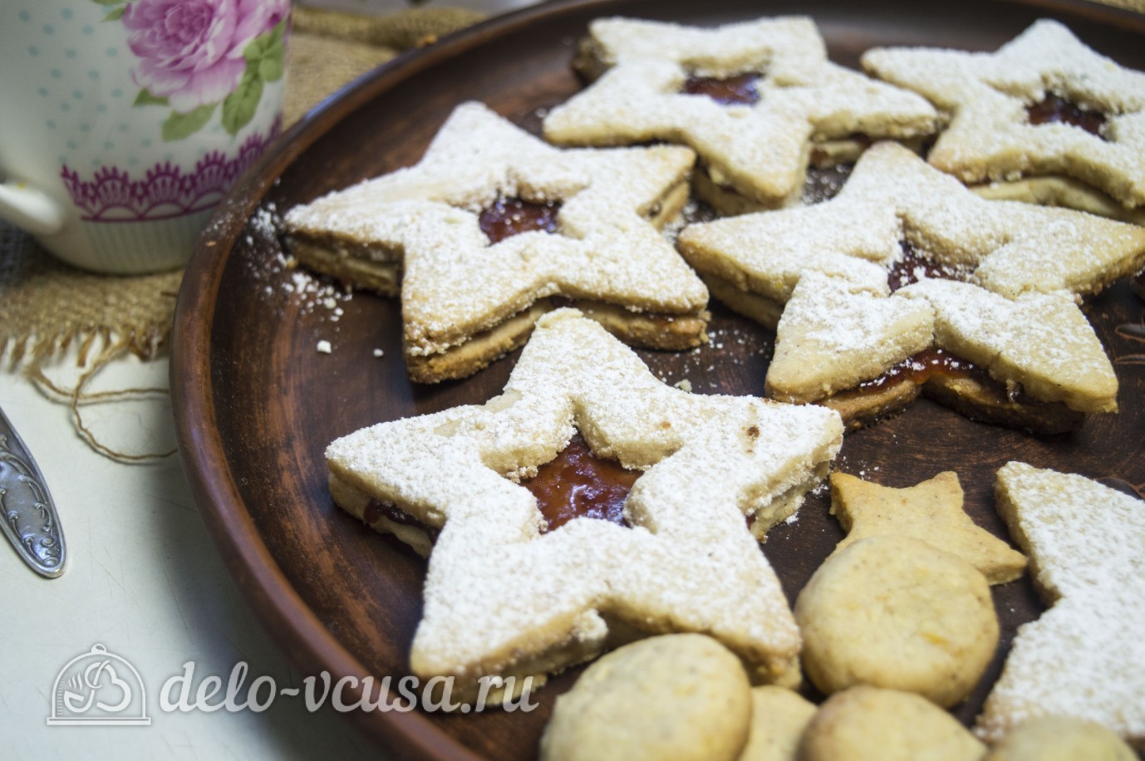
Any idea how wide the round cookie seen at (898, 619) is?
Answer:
0.031 m
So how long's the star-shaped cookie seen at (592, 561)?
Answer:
0.078 m
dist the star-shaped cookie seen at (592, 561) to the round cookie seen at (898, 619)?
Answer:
0.048 m
